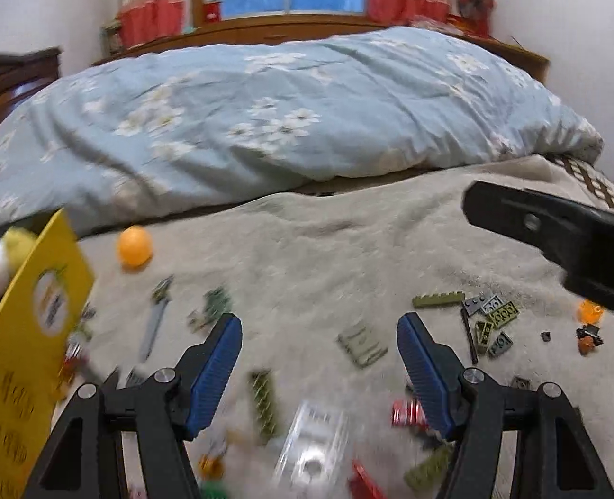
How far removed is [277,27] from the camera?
1.563 metres

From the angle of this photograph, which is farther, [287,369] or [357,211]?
[357,211]

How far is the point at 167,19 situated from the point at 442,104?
2.170 meters

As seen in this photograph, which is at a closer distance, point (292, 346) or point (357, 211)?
point (292, 346)

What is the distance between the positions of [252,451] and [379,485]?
7.6 centimetres

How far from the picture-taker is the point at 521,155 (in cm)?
37.2

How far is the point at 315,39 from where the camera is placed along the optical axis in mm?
1644

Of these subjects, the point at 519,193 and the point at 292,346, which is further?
the point at 292,346

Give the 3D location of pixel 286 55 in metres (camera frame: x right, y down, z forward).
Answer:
(-0.040, -0.345, 0.433)

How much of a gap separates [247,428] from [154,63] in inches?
27.49

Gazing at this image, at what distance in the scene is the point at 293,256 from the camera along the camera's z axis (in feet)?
0.877

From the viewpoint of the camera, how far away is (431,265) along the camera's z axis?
0.819 feet

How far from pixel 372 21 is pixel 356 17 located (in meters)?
0.150

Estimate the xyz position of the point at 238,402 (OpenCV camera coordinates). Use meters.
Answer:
(-0.045, 0.099, 0.166)

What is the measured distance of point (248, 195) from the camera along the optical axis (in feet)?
1.104

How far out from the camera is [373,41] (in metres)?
0.510

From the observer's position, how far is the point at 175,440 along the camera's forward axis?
0.176 feet

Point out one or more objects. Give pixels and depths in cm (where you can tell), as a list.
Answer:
- orange ball (135, 246): 25.4 cm
- rolled blue floral duvet (264, 122): 34.1 cm
- toy sword (156, 323): 21.7 cm
- beige blanket (335, 255): 26.6 cm
- yellow container (22, 349)
